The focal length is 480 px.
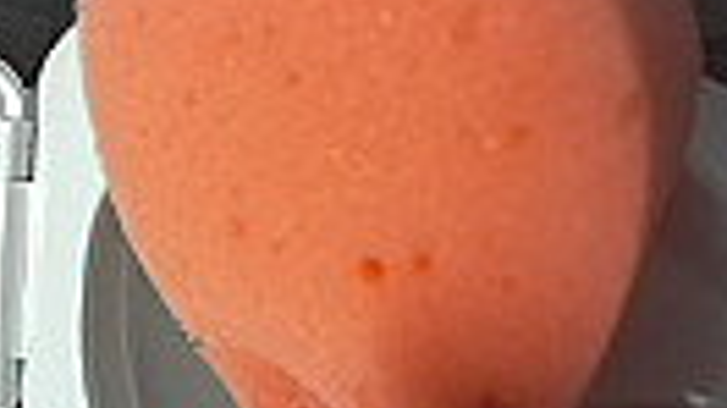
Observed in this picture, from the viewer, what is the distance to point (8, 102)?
1.057 ft

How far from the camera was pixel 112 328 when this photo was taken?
13.13 inches

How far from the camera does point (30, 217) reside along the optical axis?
0.326m

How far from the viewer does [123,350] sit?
337mm

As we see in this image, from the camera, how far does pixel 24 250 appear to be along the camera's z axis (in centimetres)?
32.7

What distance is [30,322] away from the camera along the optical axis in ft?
1.082

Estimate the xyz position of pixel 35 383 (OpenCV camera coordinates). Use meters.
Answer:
(-0.233, 0.127, 0.331)

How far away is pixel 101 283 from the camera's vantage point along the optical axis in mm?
323

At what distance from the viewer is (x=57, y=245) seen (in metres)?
0.316

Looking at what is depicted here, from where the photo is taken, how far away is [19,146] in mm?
320

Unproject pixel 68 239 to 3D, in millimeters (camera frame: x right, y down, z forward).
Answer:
(-196, 24, 309)

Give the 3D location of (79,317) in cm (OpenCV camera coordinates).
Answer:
(-19.0, 7.6, 31.3)
